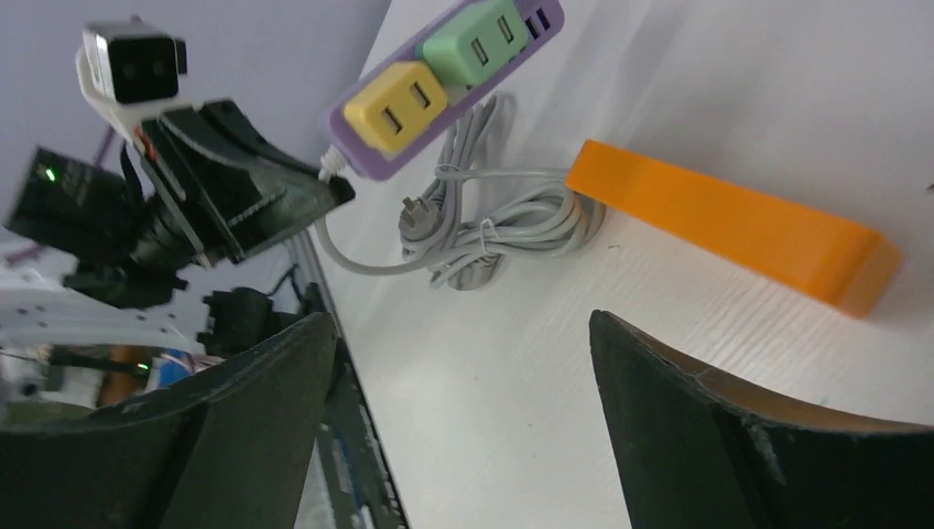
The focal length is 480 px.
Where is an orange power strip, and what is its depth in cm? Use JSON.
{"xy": [805, 247], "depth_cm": 17.8}
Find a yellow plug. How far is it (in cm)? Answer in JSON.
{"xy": [390, 112], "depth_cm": 22.1}
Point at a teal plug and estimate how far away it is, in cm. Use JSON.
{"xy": [481, 38], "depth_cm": 22.3}
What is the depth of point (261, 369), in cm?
9.8
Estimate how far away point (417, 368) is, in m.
0.47
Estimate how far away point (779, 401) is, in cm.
7.9
